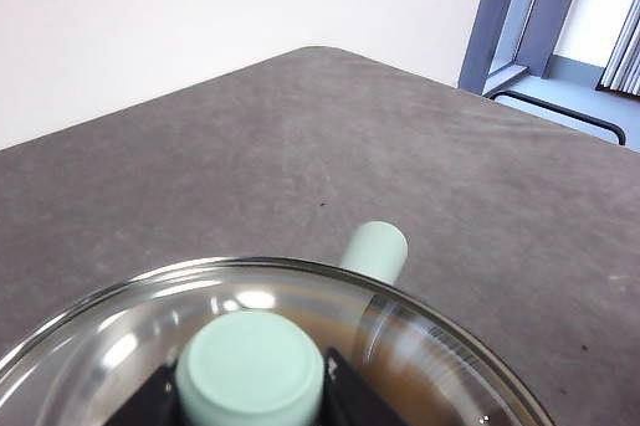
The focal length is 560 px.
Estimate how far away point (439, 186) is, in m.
0.595
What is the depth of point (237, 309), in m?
0.176
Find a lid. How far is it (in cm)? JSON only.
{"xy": [47, 396], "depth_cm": 15.7}
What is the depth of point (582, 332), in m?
0.434
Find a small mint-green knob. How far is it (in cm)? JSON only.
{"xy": [249, 371], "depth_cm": 10.7}
